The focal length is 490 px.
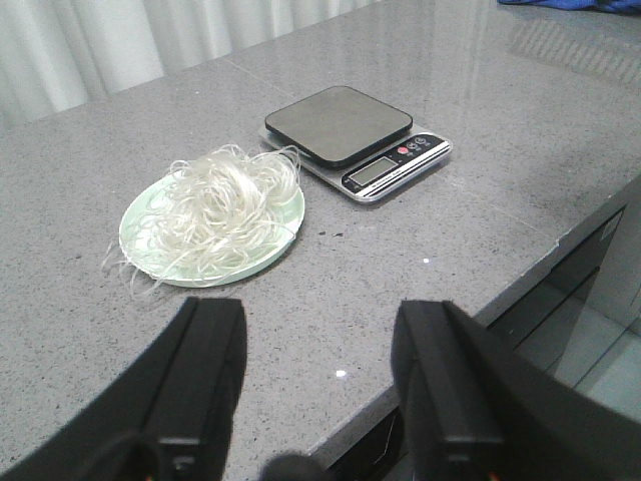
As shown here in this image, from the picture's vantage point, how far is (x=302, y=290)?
43.3 cm

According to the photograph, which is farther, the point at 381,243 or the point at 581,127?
the point at 581,127

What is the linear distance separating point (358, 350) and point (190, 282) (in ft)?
0.511

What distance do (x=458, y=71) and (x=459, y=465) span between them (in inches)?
29.07

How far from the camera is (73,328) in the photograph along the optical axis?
420mm

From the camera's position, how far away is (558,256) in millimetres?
466

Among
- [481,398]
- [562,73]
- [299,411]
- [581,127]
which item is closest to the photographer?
[481,398]

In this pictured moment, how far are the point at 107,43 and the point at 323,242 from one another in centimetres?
51.4

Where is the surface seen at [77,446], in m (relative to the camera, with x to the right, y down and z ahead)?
(-0.033, 0.031, 0.067)

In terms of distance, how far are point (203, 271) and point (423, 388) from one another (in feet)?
1.178

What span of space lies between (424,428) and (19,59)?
2.612 ft

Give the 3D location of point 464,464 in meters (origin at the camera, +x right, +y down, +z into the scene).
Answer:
(0.022, 0.038, 0.077)

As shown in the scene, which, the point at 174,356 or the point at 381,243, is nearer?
the point at 174,356

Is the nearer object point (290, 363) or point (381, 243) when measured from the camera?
point (290, 363)

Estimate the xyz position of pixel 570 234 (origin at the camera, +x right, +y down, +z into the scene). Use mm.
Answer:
(236, 16, 469)

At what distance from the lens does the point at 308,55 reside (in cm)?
83.1

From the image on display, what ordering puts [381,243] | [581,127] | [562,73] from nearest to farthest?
[381,243] → [581,127] → [562,73]

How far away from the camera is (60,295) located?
0.450m

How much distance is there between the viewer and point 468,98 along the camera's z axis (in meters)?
0.676

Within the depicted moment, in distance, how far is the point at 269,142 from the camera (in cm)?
58.9

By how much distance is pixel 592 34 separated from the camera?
812mm

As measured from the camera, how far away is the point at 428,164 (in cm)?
53.3

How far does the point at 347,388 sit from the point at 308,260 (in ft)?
0.447
